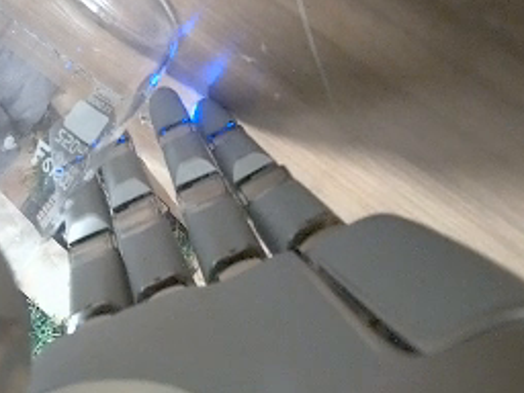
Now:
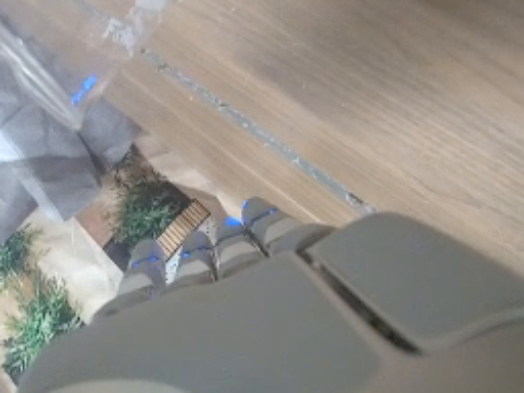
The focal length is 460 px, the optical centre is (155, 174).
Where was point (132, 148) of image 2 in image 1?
[49, 108]
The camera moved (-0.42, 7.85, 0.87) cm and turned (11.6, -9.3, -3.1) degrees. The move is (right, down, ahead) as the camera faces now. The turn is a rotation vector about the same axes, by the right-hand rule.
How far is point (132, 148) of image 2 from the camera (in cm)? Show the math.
In image 1: (49, 108)
Lens distortion: small, but non-square pixels can throw off triangulation
Estimated depth: about 63.6 cm
